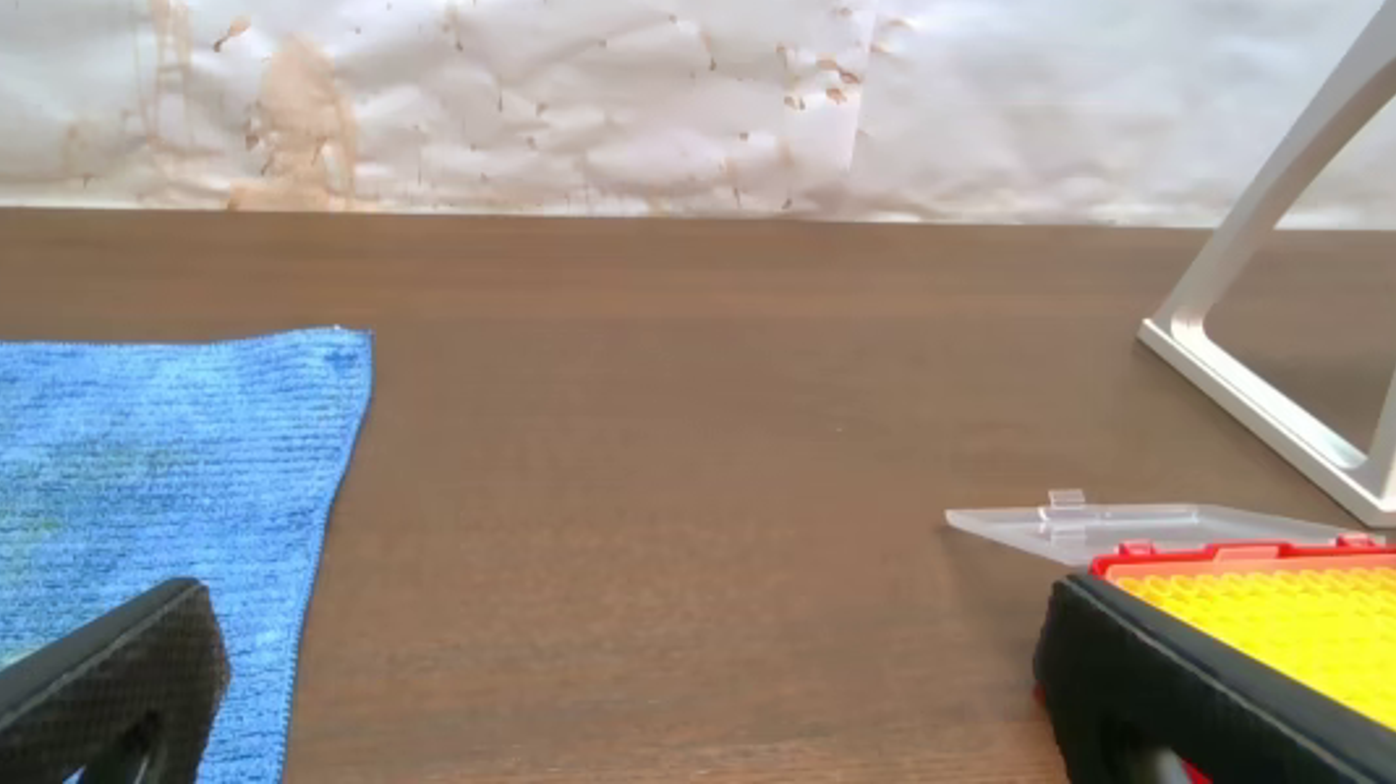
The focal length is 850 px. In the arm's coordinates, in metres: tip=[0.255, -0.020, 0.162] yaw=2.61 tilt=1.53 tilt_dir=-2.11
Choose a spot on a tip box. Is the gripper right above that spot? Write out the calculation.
Tip box: at (1305, 612)
Where the gripper would land: below the picture
Error right in the picture ≈ 0.224 m
Error up in the picture ≈ 0.135 m
Picture right, in the arm's axes = (cos(yaw), sin(yaw)) = (cos(2.61), sin(2.61)) = (-0.862, 0.507)
Picture up, in the arm's axes = (-sin(yaw), cos(yaw)) = (-0.507, -0.862)
Move = error right · picture right + error up · picture up = 0.224 · (-0.862, 0.507) + 0.135 · (-0.507, -0.862) = (-0.262, -0.003) m
Target = tip + move = (0.255, -0.020) + (-0.262, -0.003) = (-0.007, -0.023) m
Distance to move = √((-0.262)² + (-0.003)²) = 0.262 m
Lined up (within 0.02 m)? 0.262 ≥ 0.02, so no
